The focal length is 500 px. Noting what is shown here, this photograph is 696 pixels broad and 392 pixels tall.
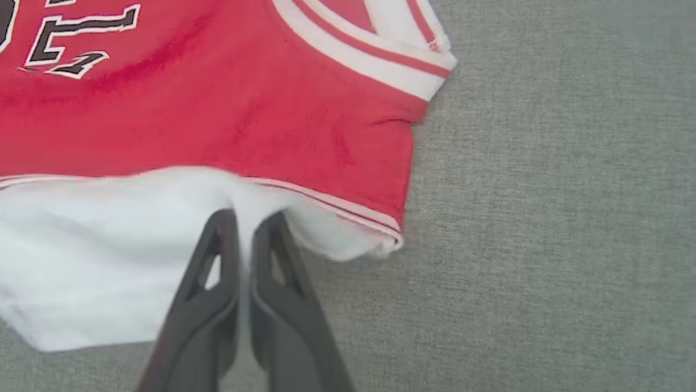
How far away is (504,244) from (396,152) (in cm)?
5.2

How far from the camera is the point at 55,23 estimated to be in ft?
0.747

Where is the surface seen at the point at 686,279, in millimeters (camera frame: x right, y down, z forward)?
(114, 28, 197)

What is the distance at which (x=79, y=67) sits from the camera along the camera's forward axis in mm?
217

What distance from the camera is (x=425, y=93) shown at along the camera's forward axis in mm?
207

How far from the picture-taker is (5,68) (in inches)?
8.80

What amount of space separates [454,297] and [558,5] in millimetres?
121

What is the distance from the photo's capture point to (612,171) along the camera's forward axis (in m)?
0.203

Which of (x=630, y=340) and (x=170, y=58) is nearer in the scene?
(x=630, y=340)

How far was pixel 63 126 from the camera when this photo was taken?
0.216 meters

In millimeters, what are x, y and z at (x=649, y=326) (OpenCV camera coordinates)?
(101, 44, 196)

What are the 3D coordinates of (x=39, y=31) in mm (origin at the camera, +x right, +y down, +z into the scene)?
(-156, -85, 228)

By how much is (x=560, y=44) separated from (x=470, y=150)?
0.053m

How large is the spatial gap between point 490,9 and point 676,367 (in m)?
0.144

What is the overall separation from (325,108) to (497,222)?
0.078 metres

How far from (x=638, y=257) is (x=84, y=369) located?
22.3 cm

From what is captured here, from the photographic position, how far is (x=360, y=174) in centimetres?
20.3

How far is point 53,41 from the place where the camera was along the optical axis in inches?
8.84

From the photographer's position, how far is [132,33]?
0.718 ft
